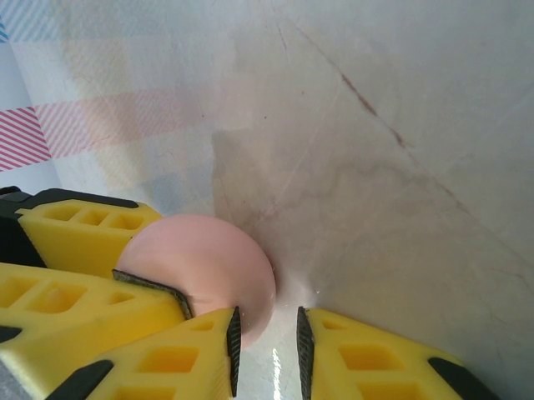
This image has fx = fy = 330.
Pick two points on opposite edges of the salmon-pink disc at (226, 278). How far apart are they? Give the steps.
True size ~ 4.5 cm
Endpoints: (145, 228), (273, 307)
Apparent size = sqrt((273 - 145)**2 + (307 - 228)**2) = 150 px
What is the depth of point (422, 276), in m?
0.06
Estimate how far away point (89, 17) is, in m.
0.15
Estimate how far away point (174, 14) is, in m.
0.10
